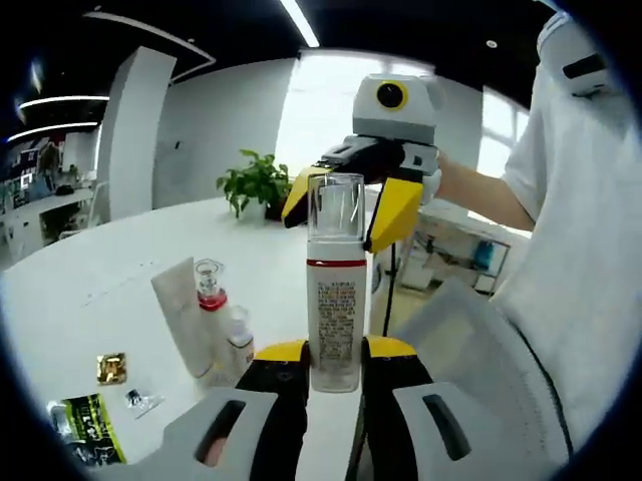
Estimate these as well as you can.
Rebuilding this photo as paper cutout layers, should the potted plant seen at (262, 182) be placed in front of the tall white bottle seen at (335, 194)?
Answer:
no
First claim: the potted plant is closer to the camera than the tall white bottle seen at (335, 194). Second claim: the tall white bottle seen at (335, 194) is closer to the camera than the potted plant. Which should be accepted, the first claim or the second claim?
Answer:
the second claim
